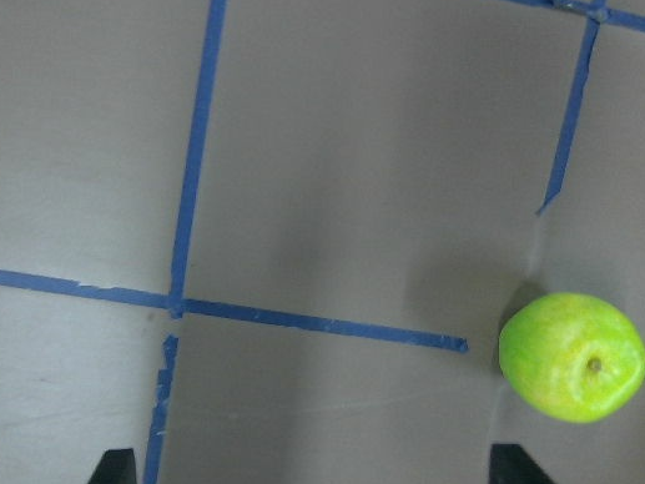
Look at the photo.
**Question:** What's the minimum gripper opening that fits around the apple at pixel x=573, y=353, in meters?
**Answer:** The apple at pixel x=573, y=353: about 0.079 meters.

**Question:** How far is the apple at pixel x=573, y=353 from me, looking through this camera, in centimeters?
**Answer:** Close to 34.7 centimeters.

